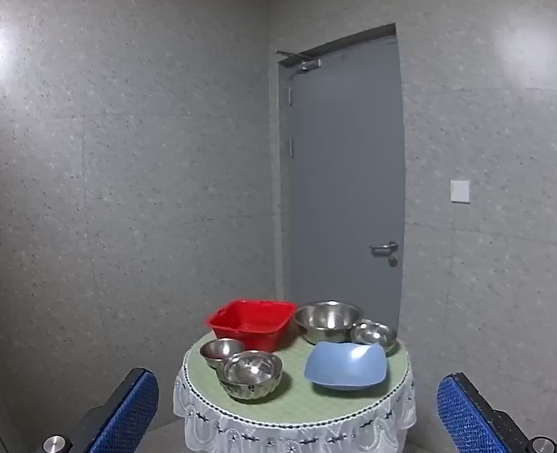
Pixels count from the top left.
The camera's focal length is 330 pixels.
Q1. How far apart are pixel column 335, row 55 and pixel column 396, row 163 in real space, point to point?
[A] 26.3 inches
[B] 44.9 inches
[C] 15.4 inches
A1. A

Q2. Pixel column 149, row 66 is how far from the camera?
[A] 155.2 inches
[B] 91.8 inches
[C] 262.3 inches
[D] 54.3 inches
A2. D

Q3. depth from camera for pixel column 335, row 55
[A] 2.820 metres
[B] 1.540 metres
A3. B

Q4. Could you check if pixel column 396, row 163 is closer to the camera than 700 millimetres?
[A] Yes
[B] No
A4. B

